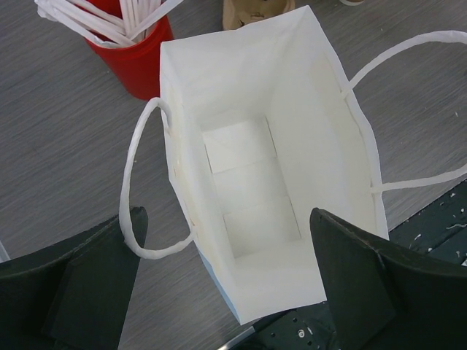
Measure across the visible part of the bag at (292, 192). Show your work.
Physical size ≈ 20.8 cm
Edge pixels: (272, 313), (320, 26)
Size in the image = √((320 - 272)² + (313 - 26)²) = 291 px
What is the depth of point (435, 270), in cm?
6.3
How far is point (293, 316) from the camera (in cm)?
44.0
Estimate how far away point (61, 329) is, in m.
0.075
